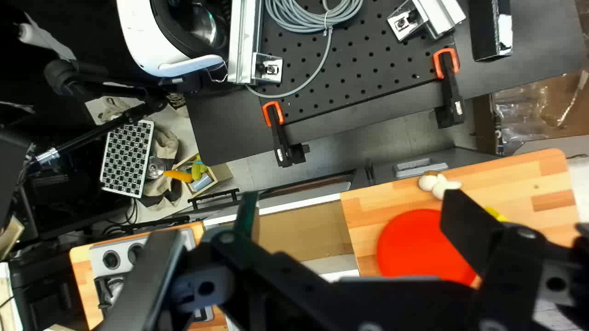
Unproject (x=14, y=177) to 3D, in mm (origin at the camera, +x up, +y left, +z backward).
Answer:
(-15, 376, -455)

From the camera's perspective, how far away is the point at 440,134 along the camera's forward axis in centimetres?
118.3

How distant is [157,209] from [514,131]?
1.41m

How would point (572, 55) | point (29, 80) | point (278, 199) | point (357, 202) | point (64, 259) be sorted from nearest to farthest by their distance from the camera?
point (572, 55) < point (357, 202) < point (278, 199) < point (64, 259) < point (29, 80)

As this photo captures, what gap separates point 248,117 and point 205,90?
91 millimetres

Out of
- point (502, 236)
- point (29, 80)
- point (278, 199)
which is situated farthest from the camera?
point (29, 80)

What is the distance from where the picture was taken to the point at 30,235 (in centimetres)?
110.2

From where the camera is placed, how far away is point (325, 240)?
828 millimetres

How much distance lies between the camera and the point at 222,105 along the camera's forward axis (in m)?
0.62

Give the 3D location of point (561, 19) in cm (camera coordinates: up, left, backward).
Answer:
(21.8, -39.7, -50.3)

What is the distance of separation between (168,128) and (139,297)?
1.46m

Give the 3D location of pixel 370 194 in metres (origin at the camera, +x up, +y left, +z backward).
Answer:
(-0.058, -0.153, -0.676)

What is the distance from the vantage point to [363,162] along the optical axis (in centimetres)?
126.4

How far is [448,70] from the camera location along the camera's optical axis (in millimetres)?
515

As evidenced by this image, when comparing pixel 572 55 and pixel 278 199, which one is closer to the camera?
pixel 572 55

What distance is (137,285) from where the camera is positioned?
0.297 ft

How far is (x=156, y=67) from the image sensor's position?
501mm

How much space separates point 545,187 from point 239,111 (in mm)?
577

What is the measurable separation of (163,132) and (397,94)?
109.8 cm

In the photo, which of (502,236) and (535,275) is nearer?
(535,275)

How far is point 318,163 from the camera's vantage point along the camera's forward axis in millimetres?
1309

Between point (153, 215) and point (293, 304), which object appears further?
point (153, 215)

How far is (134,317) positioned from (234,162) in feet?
4.37
